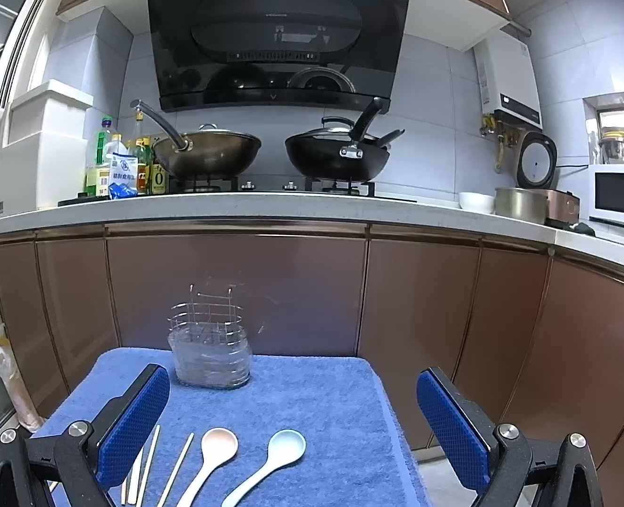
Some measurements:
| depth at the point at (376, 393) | 46.8 cm. |
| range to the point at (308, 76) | 92.0 cm. |
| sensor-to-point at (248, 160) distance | 80.7 cm. |
